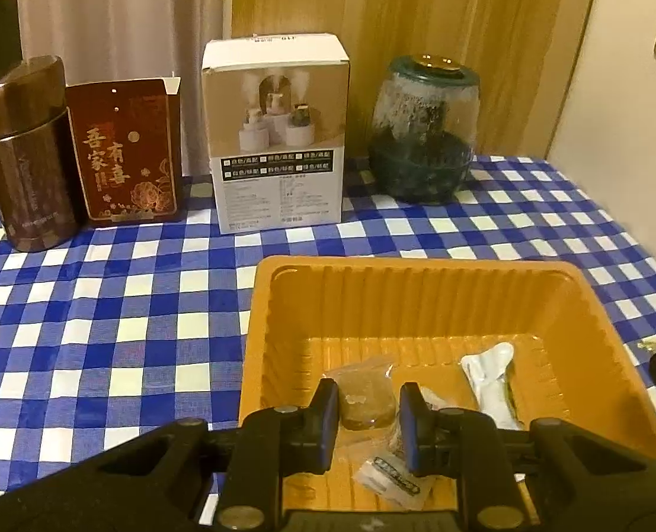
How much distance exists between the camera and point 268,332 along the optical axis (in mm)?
283

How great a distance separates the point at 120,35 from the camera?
3.548 ft

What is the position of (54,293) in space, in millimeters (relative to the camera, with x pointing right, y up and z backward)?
(-268, -24, -371)

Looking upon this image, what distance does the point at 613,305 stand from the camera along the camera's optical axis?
0.400m

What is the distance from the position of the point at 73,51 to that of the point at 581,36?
51.18 inches

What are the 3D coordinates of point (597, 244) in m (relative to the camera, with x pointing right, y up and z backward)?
(0.338, 0.031, -0.484)

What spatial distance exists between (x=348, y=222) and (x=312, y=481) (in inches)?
11.40

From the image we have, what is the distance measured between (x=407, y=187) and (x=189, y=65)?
0.999 metres

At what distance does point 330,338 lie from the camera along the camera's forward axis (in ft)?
1.168

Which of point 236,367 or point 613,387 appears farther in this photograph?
point 236,367

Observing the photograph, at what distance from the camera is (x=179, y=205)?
0.470 m

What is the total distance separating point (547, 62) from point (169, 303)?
1.949ft

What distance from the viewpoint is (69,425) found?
0.890ft

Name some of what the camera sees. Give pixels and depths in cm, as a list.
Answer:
- brown canister (24, 158): 35.6 cm
- round brown cookie (361, 400): 14.1 cm
- red box (127, 151): 40.3 cm
- green lid (410, 71): 43.4 cm
- white carton (280, 128): 39.4 cm
- orange tray (431, 287): 33.9 cm

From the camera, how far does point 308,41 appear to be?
0.397m

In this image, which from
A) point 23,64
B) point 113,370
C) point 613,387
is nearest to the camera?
point 613,387

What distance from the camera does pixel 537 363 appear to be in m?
0.339
